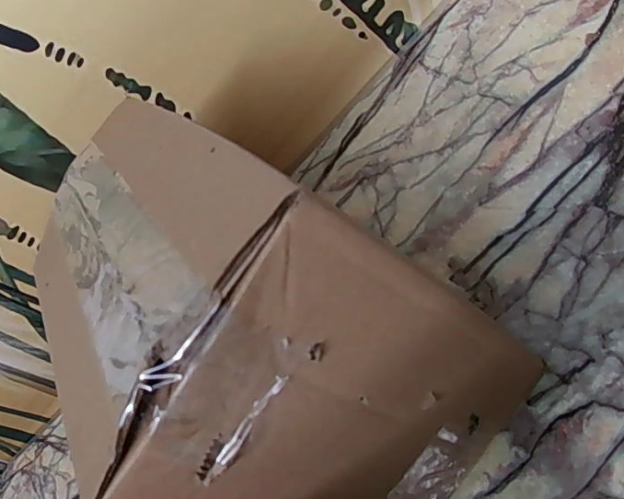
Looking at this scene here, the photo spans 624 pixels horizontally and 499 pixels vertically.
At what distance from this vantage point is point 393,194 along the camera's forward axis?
404 millimetres

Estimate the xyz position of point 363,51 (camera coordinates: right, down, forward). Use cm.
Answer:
(4.8, -16.0, 48.6)

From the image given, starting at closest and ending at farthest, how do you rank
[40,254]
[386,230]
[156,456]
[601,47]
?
[156,456]
[601,47]
[40,254]
[386,230]

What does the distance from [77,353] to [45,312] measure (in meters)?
0.080

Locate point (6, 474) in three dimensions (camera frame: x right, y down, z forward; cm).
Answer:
(-40.0, 30.8, 72.2)

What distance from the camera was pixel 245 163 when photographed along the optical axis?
0.675ft

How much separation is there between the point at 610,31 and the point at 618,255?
0.447 ft

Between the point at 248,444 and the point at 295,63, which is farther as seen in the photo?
the point at 295,63

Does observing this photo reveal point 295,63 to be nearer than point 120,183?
No

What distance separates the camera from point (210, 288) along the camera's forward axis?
179 mm

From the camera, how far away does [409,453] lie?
241mm

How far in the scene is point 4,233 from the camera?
527 millimetres

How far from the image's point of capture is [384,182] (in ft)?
1.365

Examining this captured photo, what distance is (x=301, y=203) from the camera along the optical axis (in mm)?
177

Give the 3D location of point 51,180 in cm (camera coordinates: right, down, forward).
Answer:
(-22.4, -6.2, 50.3)

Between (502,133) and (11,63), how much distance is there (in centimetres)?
36.0

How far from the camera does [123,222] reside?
0.836 ft

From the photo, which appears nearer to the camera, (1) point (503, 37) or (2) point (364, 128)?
(1) point (503, 37)

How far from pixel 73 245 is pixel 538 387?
0.789 ft

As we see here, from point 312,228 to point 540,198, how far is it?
18.1cm

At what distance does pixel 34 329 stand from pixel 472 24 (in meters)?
0.528

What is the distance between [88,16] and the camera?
417 mm

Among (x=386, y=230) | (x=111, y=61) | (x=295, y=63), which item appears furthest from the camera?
(x=295, y=63)
